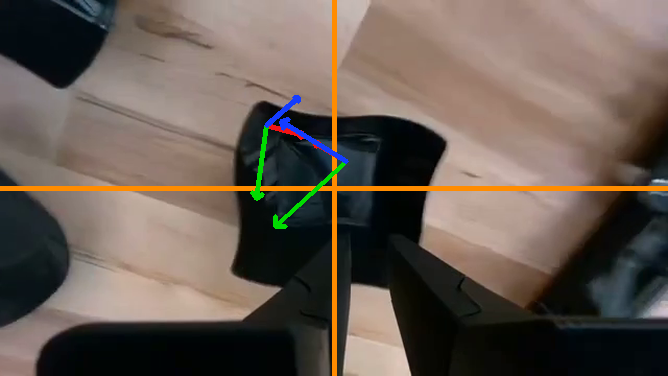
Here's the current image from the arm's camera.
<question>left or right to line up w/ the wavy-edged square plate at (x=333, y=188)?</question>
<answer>left</answer>
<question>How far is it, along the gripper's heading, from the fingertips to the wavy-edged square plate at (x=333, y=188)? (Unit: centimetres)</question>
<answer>7.2</answer>
